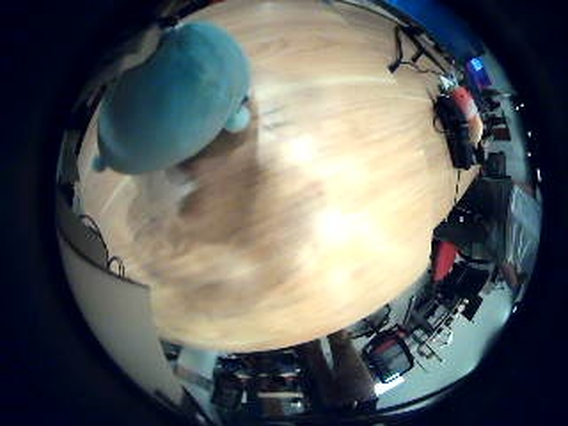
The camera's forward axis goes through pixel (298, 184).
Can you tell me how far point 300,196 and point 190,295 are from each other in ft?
0.598

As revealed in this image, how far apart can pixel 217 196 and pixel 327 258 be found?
118 mm

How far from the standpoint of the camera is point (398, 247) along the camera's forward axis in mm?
137

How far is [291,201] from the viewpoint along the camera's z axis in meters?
0.113

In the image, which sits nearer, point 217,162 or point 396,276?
point 217,162

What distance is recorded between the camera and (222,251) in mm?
110

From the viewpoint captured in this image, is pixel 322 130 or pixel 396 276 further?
pixel 396 276

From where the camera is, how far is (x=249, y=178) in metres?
0.107

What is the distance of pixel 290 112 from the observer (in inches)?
4.14

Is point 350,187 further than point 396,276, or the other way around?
point 396,276

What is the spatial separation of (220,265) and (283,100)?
166 millimetres

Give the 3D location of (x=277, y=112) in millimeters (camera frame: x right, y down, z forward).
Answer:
(-16, -73, 104)

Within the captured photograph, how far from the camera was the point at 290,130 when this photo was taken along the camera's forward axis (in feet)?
0.351

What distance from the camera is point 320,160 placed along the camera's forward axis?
0.370ft

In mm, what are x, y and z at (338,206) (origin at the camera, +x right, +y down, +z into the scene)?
(39, 10, 119)

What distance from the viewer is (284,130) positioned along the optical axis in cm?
10.6

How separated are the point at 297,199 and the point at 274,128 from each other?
6.4 centimetres

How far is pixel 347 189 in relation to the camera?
11.9 cm

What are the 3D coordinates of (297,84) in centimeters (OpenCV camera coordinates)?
(0.2, -10.6, 10.3)

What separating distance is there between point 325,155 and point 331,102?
55 mm

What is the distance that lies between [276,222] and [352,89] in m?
0.156
